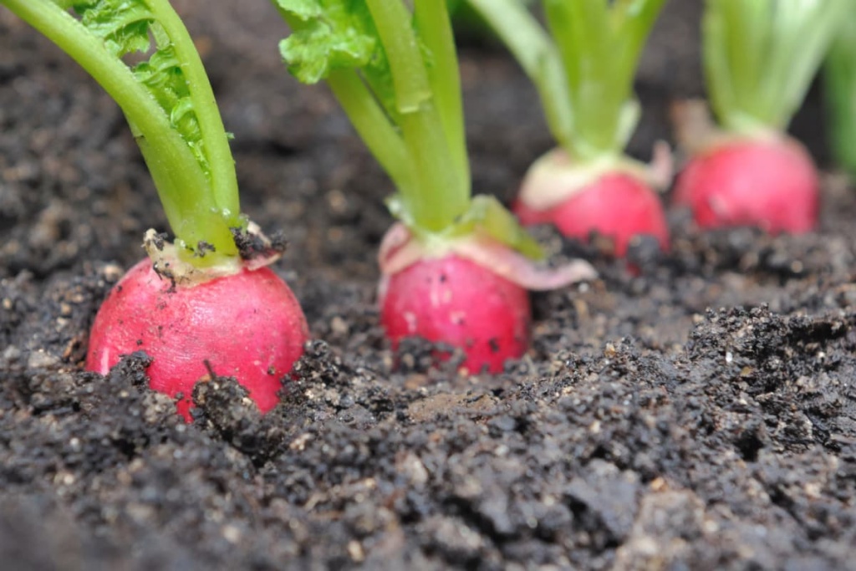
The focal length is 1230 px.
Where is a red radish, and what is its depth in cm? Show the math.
Pixel: (201, 330)
Edge pixels: (94, 325), (308, 337)
Span in the image = sqrt((308 - 94)**2 + (337 - 325)**2) = 214 px
Real span ~ 2.8 cm
Distance = focal length * real span / span in the image = 1230 * 2.8 / 214 = 16.1 cm
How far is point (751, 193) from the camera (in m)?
0.226
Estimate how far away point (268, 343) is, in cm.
16.3
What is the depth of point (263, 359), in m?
0.162
